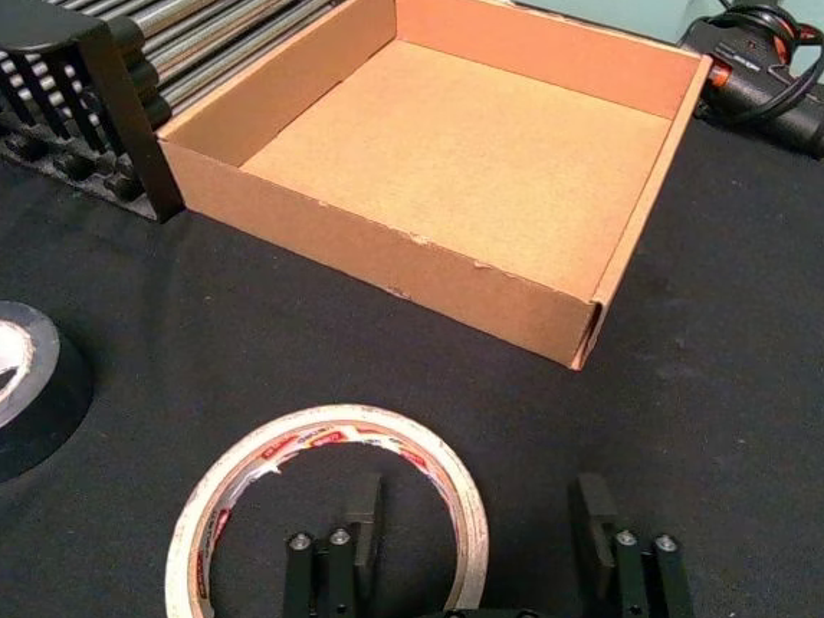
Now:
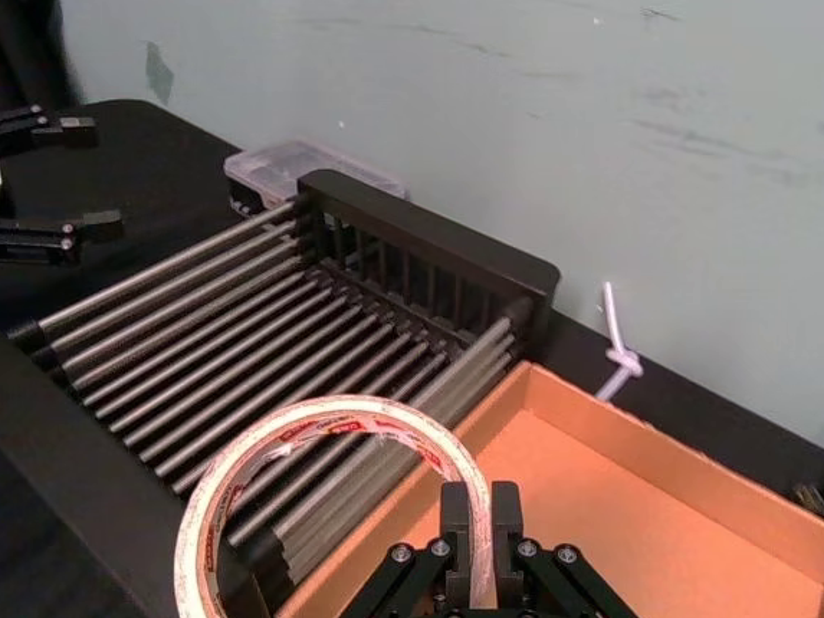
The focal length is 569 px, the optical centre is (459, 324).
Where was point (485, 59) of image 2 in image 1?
out of view
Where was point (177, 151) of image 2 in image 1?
out of view
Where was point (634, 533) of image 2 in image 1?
[507, 105]
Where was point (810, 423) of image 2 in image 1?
[666, 24]
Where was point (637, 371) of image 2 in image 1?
[506, 4]
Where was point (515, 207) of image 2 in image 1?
out of view
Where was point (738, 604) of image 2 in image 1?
[599, 137]
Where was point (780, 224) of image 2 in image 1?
out of view
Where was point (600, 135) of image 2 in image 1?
out of view
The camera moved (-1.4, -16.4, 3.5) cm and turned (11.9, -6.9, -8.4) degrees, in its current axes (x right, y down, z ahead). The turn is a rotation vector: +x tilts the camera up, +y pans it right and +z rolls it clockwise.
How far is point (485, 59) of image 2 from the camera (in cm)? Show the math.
Same point in image 1: out of view, so can't triangulate
Estimated depth ≈ 38.9 cm
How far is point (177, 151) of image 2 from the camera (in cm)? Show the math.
Same point in image 1: out of view, so can't triangulate
Estimated depth ≈ 64.7 cm
